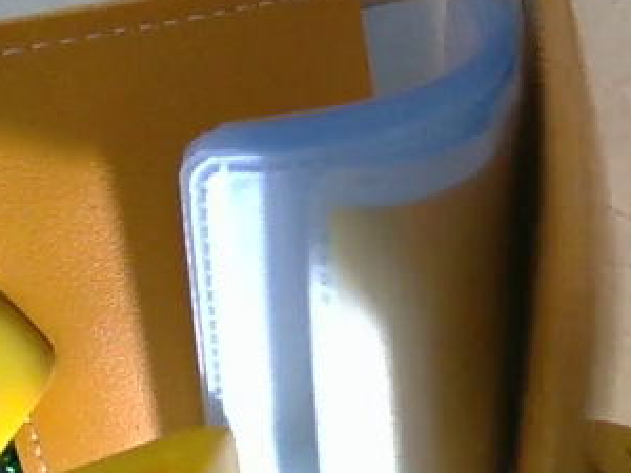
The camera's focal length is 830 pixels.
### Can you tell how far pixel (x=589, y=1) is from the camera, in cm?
Close to 10.8 cm.

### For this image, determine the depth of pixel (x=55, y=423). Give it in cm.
It's 12.2 cm away.

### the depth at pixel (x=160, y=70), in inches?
I'd say 3.8 in.

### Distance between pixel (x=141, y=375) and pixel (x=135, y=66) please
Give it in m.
About 0.044 m, straight-line.

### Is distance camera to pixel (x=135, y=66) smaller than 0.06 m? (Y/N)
N

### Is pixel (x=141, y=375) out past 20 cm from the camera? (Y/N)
N

